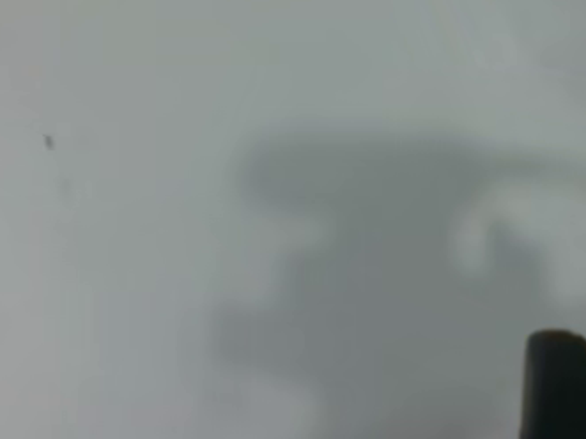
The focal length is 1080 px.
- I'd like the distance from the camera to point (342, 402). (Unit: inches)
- Close to 18 in.
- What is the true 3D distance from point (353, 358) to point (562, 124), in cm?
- approx 13 cm
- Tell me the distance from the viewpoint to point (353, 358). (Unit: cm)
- That's 46 cm.
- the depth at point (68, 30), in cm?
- About 47 cm.
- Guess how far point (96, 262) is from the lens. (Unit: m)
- Roughly 0.47 m from the viewpoint.
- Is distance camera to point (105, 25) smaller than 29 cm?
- nope
